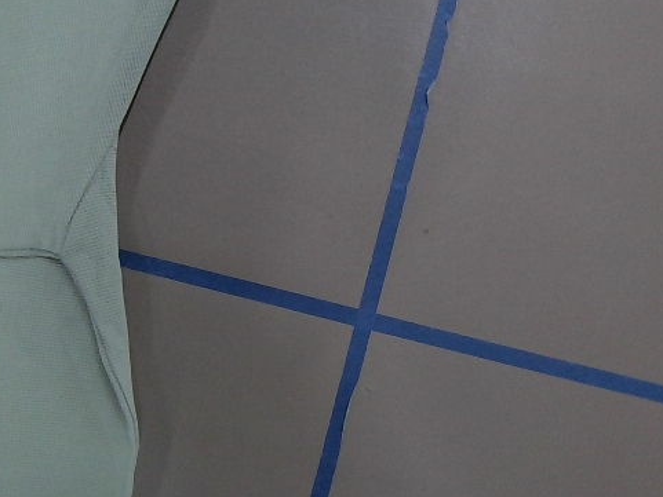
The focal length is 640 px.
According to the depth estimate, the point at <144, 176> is 35.7cm from the camera.
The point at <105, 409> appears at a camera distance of 35.5cm.
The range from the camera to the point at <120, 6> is 35.4cm.
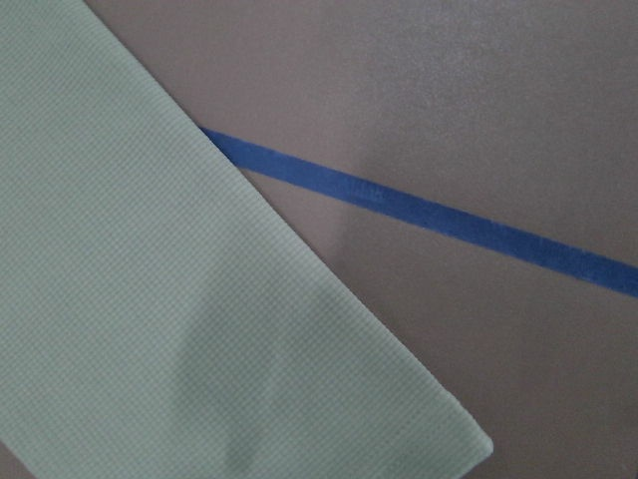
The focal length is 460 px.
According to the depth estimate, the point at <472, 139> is 16.6cm from the camera.
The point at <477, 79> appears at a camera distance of 16.7cm.
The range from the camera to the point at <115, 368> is 16.9cm.
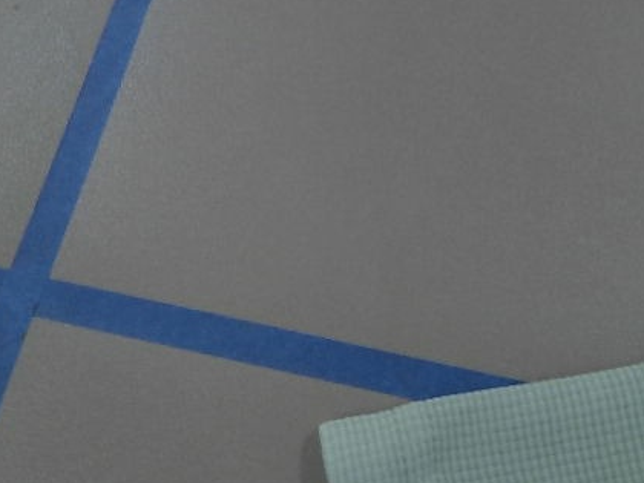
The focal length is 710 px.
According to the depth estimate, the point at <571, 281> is 17.3cm from the camera.
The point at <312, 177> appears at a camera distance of 18.6cm.
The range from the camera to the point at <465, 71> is 19.5cm.
